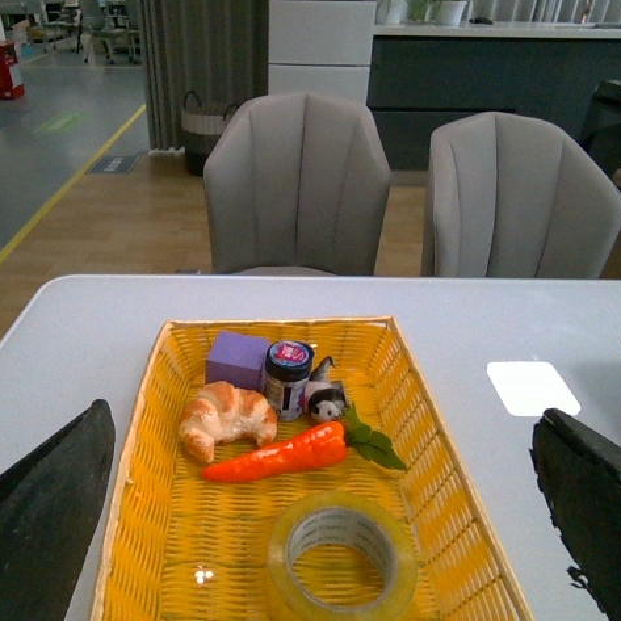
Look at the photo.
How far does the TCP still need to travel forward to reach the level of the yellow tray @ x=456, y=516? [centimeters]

20.1

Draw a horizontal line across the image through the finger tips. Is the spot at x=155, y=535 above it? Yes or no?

no

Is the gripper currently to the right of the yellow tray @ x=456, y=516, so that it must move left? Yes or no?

no

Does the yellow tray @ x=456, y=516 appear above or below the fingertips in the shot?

below

